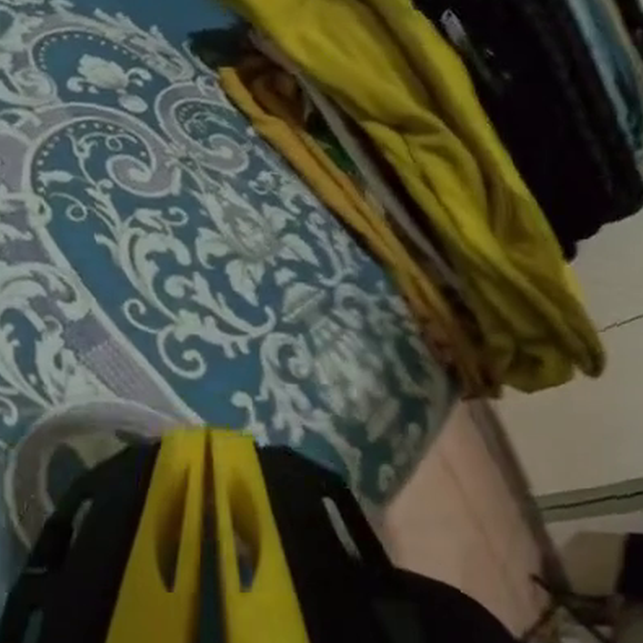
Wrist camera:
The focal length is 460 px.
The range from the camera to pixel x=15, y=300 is 20.9 cm.
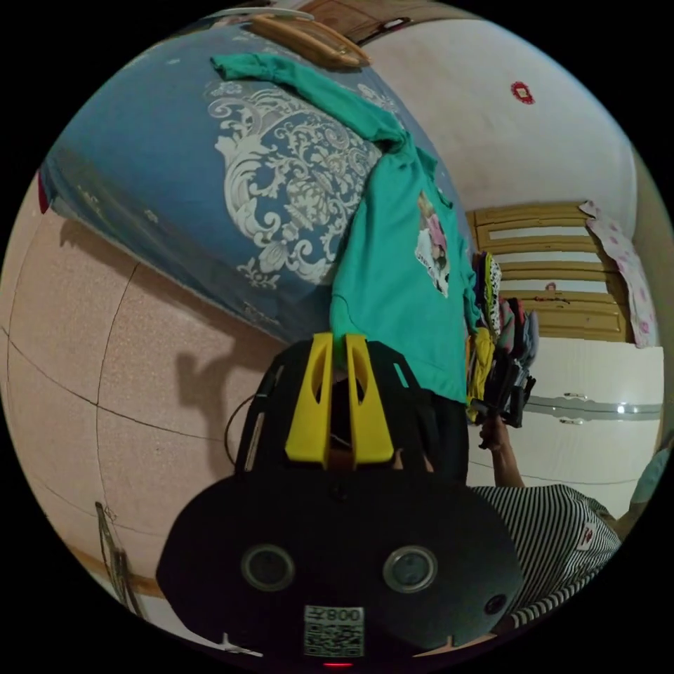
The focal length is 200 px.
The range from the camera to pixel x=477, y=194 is 204.5 cm.
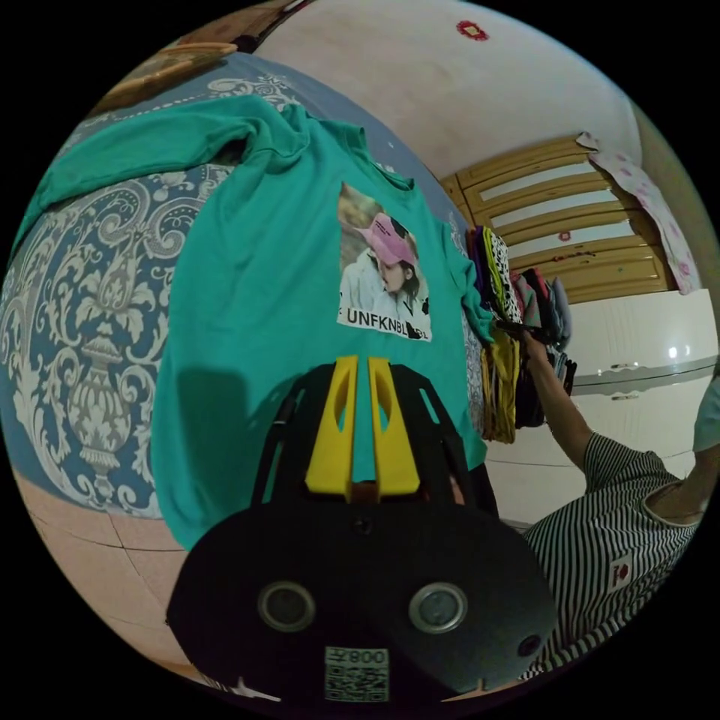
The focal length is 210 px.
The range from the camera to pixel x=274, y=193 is 23.8 cm.
